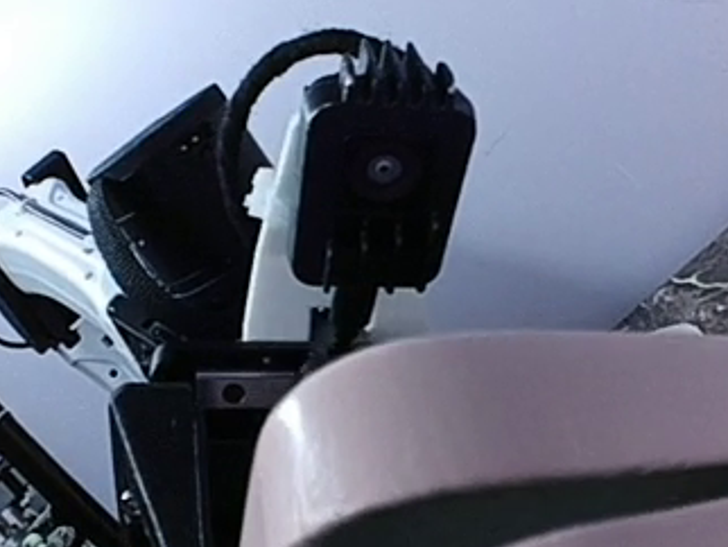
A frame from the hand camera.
> Find the depth of the surface at (335, 462). Answer in cm. Number only.
5.6
> Give me the range from the camera to the surface at (577, 48). Answer in cm. Number only.
75.6
> please estimate depth for the surface at (193, 398)
Answer in cm. Number only.
17.7
> depth of the surface at (659, 195)
Answer in cm. Number only.
77.5
